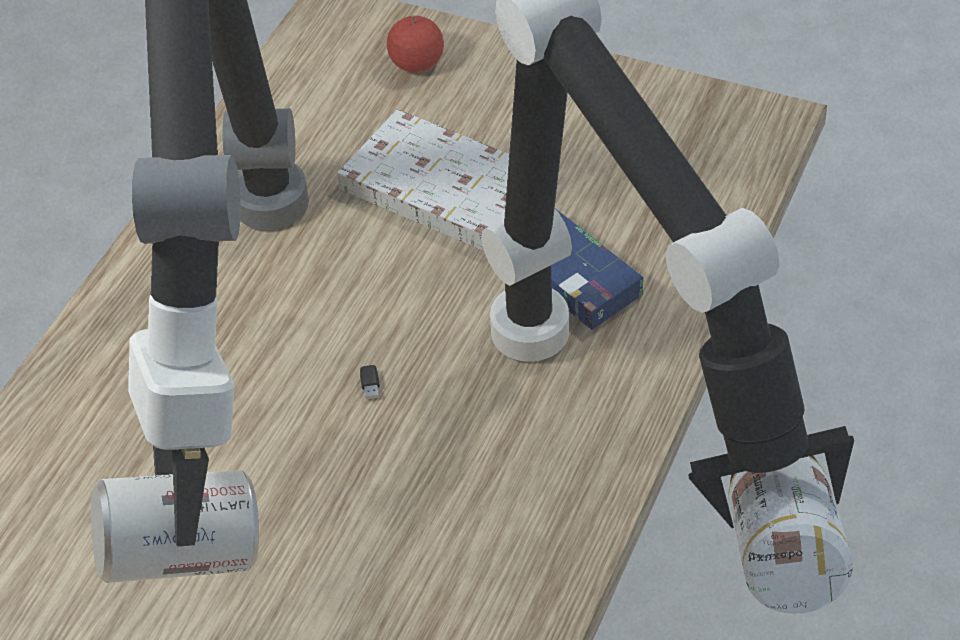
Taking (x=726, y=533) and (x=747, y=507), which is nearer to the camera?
(x=747, y=507)

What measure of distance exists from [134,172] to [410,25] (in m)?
0.78

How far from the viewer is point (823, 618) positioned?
8.541 ft

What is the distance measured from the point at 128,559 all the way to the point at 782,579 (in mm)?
479

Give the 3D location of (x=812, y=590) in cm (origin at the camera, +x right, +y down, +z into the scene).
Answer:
(24.8, 20.2, 139.8)

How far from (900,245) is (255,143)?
1.57m

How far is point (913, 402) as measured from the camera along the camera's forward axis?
2.85 m

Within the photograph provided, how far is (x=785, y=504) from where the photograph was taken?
55.29 inches

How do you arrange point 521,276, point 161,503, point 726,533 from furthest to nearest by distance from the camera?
point 726,533 → point 521,276 → point 161,503

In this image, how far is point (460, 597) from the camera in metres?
1.57

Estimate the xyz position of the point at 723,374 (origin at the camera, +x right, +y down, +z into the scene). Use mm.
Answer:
(177, 40, 1360)

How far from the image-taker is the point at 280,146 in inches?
70.46

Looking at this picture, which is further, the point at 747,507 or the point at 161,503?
the point at 747,507

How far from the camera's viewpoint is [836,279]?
302.0 centimetres

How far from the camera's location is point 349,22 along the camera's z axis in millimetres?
2071

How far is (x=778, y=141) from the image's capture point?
1.91m

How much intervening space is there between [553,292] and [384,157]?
0.855 feet
